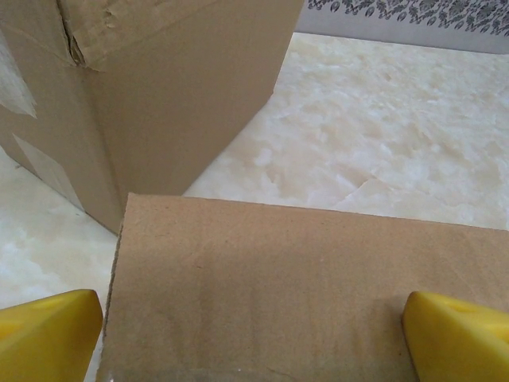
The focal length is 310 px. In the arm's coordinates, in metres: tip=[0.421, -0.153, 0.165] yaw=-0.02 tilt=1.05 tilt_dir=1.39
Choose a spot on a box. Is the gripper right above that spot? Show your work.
Box: at (126, 93)
Going straight down, the gripper lands at: (251, 307)
Offset right in the picture ≈ -0.055 m
Offset up in the picture ≈ 0.082 m
Picture right, in the arm's axes = (cos(yaw), sin(yaw)) = (cos(-0.02), sin(-0.02)) = (1.000, -0.020)
Picture up, in the arm's axes = (-sin(yaw), cos(yaw)) = (0.020, 1.000)
Move = offset right · picture right + offset up · picture up = -0.055 · (1.000, -0.020) + 0.082 · (0.020, 1.000) = (-0.053, 0.083) m
Goal = tip + move = (0.421, -0.153) + (-0.053, 0.083) = (0.368, -0.070) m
Distance to move = √((-0.053)² + 0.083²) = 0.098 m
Lined up (within 0.02 m)? 0.098 ≥ 0.02, so no
